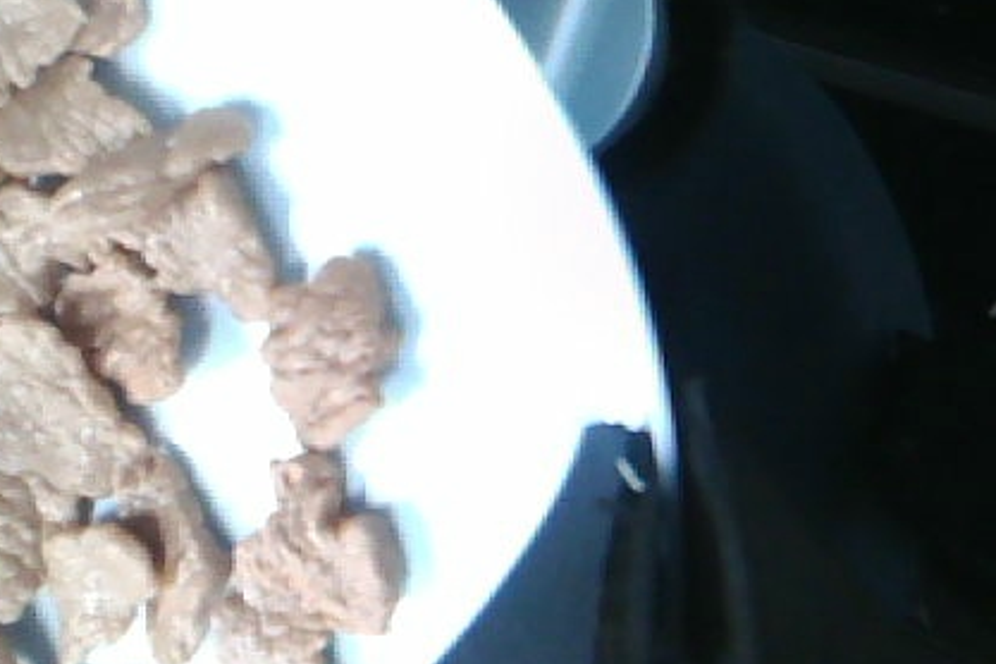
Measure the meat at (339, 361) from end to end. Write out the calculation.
True span ≈ 1.8 cm
Endpoints: (301, 284), (367, 416)
Span in the image = √((367 − 301)² + (416 − 284)²) = 148 px
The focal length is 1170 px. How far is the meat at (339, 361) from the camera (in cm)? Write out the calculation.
Distance from the camera = focal length × true span ÷ span in the image = 1170 × 1.8 ÷ 148 = 14.2 cm
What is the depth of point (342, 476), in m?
0.141
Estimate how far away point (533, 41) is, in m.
0.155
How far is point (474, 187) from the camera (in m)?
0.126
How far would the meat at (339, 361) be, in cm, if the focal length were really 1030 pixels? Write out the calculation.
Distance from the camera = focal length × true span ÷ span in the image = 1030 × 1.8 ÷ 148 = 12.5 cm
